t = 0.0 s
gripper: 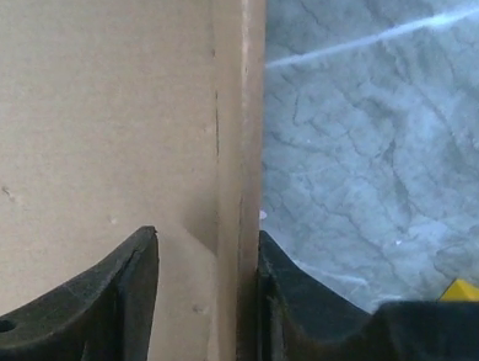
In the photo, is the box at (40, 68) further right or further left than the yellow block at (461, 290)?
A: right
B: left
B
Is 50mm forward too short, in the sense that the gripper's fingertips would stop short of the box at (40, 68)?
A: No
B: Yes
A
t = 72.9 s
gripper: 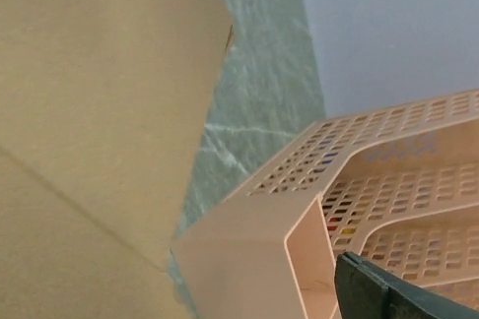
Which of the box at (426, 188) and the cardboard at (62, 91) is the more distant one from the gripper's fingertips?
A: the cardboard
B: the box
B
